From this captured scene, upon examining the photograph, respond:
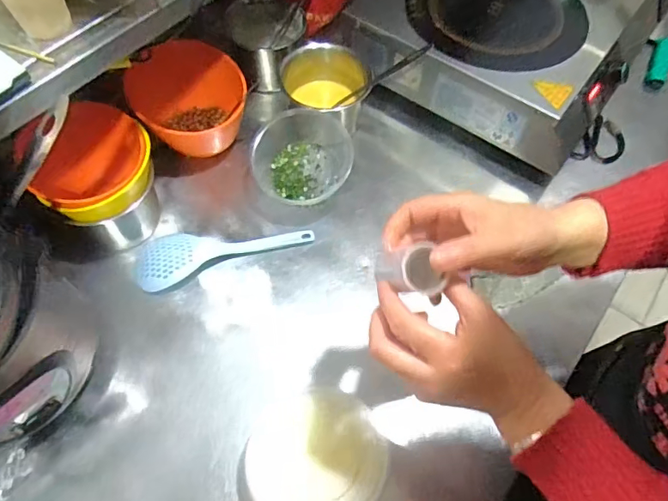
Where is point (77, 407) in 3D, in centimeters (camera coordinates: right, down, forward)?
(-29.3, 18.0, 56.2)

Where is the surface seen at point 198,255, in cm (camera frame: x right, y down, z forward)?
(-17.8, 0.6, 64.8)

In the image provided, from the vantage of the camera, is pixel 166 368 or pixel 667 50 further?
pixel 667 50

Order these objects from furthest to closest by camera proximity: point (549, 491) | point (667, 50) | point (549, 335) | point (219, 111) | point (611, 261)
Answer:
1. point (667, 50)
2. point (219, 111)
3. point (549, 335)
4. point (611, 261)
5. point (549, 491)

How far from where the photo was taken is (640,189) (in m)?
0.414

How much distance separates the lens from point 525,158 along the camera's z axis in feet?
2.439

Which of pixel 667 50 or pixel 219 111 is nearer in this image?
pixel 219 111

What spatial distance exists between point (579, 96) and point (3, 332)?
29.63 inches

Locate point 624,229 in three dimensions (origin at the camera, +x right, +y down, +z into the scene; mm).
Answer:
(236, -17, 398)

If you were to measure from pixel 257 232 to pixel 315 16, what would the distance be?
0.443m

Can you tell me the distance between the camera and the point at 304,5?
2.847ft

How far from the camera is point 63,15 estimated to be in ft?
1.490

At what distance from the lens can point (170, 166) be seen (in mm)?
831

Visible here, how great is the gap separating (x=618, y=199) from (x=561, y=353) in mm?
295

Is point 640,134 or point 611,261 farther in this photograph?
point 640,134

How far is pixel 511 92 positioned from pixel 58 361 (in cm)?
65.1

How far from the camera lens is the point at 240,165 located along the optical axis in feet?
2.438

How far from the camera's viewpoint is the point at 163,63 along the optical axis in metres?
0.718

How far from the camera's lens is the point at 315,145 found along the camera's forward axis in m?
0.757

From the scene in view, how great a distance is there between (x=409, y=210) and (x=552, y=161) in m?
0.435

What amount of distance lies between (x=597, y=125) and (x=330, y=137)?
1.470 feet

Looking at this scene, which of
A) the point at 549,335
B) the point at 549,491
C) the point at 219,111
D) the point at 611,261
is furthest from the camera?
the point at 219,111

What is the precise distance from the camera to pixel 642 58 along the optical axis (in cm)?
90.4
